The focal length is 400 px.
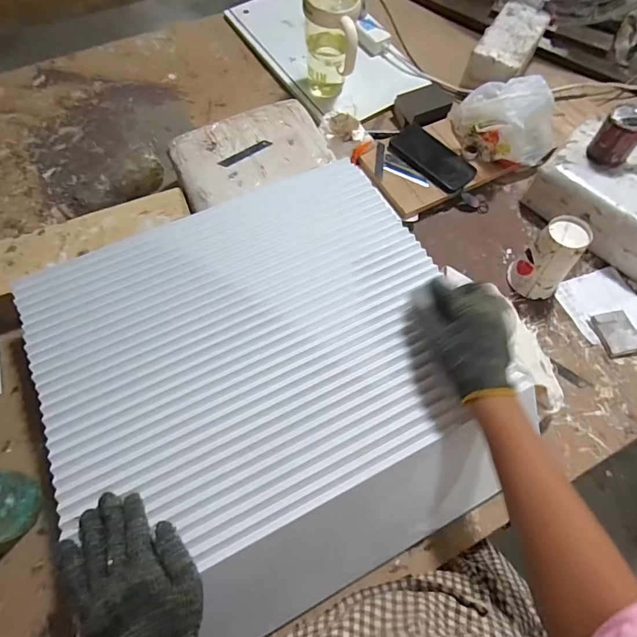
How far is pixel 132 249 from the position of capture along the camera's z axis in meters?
0.595

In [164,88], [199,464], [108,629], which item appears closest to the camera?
[108,629]

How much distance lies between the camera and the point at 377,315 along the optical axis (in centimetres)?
55.4

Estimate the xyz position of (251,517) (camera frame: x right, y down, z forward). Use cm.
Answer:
(-7.4, 22.0, 43.9)

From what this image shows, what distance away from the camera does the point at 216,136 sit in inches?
27.82

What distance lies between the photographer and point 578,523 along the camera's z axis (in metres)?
0.351

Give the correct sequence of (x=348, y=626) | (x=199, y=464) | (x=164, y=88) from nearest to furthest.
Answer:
(x=348, y=626), (x=199, y=464), (x=164, y=88)

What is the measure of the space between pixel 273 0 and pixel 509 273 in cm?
88.8

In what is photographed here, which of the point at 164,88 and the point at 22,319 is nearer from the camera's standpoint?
the point at 22,319

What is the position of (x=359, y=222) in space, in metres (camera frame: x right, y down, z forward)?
(0.065, -0.153, 0.632)

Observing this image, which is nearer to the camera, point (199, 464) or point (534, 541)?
point (534, 541)

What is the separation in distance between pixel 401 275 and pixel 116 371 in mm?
415

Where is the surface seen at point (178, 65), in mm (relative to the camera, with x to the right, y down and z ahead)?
(-319, -574, 902)

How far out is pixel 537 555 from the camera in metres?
0.363

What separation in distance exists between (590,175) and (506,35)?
1.343 feet

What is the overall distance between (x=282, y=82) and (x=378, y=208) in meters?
0.478

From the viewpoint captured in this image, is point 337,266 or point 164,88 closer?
point 337,266

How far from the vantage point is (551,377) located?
0.560 metres

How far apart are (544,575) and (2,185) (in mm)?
1031

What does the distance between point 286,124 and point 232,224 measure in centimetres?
23.2

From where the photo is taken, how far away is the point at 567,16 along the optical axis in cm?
95.0

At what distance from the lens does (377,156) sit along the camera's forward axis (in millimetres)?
780

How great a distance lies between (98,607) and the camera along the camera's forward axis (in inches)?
14.22
